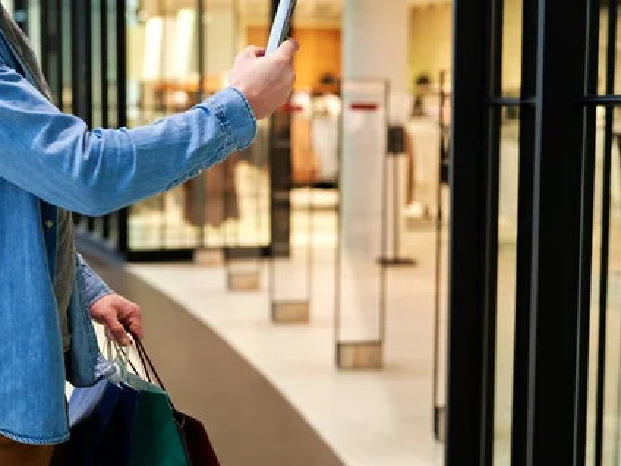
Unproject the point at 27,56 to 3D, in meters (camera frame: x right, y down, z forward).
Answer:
(-0.42, -0.26, 1.62)

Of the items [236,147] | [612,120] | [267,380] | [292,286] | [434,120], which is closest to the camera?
[236,147]

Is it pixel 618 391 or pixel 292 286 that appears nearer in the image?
pixel 618 391

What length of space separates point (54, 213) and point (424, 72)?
1236cm

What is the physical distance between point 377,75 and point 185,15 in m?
1.98

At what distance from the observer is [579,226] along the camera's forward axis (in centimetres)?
241

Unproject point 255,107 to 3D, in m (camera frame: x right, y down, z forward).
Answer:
(-0.08, -0.17, 1.52)

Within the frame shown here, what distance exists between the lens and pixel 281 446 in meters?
4.62

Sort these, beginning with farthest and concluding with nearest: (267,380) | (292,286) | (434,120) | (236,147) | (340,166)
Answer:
(434,120) → (292,286) → (340,166) → (267,380) → (236,147)

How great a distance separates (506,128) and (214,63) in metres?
8.30

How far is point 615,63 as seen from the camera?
229 centimetres

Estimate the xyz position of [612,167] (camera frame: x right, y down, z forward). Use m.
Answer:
(0.63, -0.14, 2.31)

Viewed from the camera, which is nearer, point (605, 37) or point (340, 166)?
point (605, 37)

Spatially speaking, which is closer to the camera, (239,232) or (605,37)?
(605,37)

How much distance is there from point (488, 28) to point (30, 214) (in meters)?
1.60

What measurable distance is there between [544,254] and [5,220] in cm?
131

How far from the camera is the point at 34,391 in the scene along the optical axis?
1452mm

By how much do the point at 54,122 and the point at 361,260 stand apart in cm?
813

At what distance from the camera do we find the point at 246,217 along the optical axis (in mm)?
10885

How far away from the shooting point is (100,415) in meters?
1.66

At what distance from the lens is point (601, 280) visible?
2.38 meters

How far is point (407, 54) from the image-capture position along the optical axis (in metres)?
11.1

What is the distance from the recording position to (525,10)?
258cm
